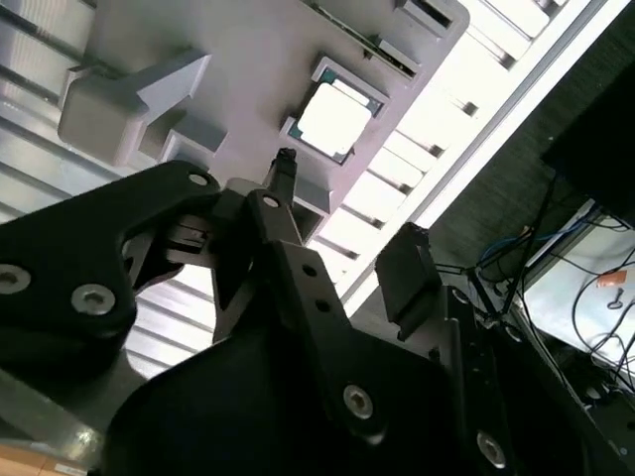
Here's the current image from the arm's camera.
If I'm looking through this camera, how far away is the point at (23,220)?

7.0 centimetres or so.

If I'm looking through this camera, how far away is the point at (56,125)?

30.6 centimetres or so.

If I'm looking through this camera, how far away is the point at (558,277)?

126.4 centimetres or so.

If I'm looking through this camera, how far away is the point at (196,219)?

10.2 centimetres or so.

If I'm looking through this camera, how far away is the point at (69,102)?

15.4 centimetres or so.

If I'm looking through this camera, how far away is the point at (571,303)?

132.9 centimetres or so.

